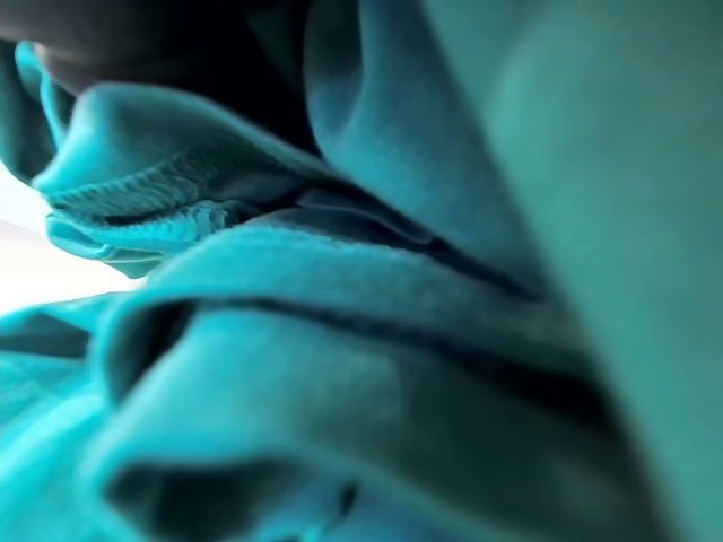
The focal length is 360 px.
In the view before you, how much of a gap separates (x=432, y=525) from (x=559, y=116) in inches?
2.71

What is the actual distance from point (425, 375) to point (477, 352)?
1.1 cm

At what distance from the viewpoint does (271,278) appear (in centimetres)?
7.1

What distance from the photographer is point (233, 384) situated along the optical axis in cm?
6.9

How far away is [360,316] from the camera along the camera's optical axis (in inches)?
2.78

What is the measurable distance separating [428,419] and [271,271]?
1.63 inches

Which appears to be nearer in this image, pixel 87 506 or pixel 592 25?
pixel 592 25

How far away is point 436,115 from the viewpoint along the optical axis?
7.2cm

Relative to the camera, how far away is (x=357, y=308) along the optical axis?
0.071m

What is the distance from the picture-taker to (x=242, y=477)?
8.3 cm

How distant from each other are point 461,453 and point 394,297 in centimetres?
3.0

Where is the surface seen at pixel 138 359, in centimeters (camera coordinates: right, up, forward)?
(-4.8, -1.7, 8.3)

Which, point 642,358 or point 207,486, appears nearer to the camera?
point 642,358

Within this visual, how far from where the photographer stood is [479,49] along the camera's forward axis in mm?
61

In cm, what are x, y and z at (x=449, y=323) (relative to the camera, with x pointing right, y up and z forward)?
(2.0, -0.7, 6.9)

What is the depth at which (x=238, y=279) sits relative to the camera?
0.070m

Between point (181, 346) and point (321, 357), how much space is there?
3.1 centimetres

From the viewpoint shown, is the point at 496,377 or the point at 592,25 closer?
the point at 592,25

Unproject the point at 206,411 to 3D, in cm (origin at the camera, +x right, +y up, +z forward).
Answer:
(-2.6, -2.3, 6.7)

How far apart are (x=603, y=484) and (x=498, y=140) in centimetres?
6.2

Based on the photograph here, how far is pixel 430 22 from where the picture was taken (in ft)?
0.217
